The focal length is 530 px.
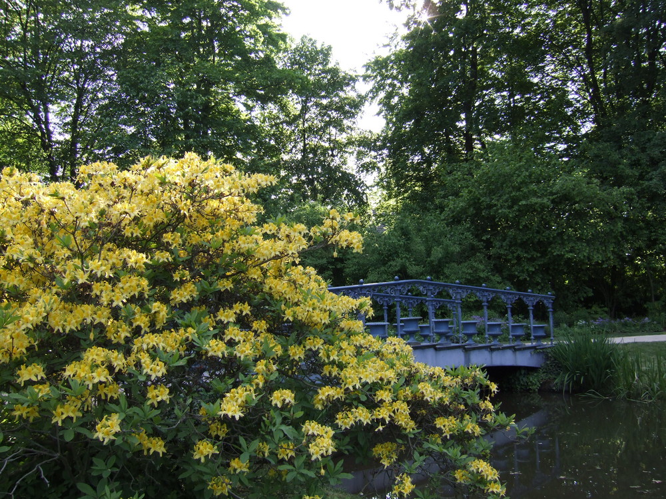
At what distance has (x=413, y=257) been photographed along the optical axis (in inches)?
551

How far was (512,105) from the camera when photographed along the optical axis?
19156 millimetres

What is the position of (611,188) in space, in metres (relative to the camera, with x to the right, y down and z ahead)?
(7.63, -1.67, 14.66)

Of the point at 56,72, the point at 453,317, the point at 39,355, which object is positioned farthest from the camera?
the point at 56,72

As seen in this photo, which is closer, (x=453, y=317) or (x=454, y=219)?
(x=453, y=317)

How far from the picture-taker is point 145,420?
2.18 m

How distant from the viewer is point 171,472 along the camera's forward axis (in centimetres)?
293

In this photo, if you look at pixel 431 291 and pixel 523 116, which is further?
pixel 523 116

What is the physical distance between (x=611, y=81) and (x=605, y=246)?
6.69m

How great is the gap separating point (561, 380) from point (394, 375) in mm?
8568

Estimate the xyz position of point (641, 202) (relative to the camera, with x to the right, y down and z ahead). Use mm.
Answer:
(8584, -1308, 14883)

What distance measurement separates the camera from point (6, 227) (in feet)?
8.29

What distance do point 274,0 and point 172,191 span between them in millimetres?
19828

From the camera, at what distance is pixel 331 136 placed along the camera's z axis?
86.1ft

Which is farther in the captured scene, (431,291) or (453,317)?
(453,317)

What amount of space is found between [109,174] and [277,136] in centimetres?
2254

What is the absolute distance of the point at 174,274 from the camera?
2633 mm

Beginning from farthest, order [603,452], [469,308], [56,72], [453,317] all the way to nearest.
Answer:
[56,72]
[469,308]
[453,317]
[603,452]

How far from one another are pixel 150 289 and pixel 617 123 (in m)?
16.7

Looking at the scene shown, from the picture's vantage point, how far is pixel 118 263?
2438 millimetres

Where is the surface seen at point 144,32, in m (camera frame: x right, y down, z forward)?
(-6.23, -7.17, 17.61)

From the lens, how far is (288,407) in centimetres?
254

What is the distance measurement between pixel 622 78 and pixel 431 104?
240 inches
